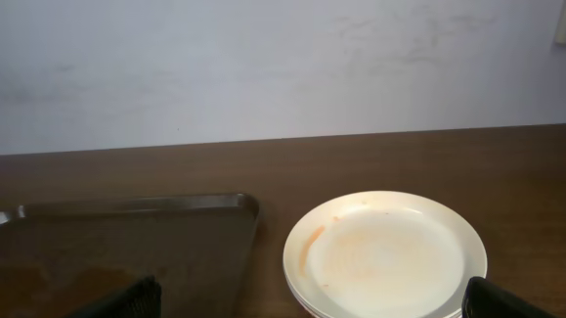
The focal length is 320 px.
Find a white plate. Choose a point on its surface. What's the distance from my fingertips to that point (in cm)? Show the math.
Where the fingertips would meet: at (309, 291), depth: about 9.5 cm
White plate: at (385, 254), depth: about 32.6 cm
Forward = object depth - fingertip depth = 32.6 - 9.5 = 23.1 cm
Right of the fingertips: about 7.8 cm
Down from the fingertips: about 4.7 cm
Straight-line distance = sqrt(forward^2 + right^2 + down^2) = sqrt(23.1^2 + 7.8^2 + 4.7^2) = 24.8 cm
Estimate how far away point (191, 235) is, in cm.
39.2
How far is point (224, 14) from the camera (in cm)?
52.9
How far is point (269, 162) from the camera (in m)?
0.545
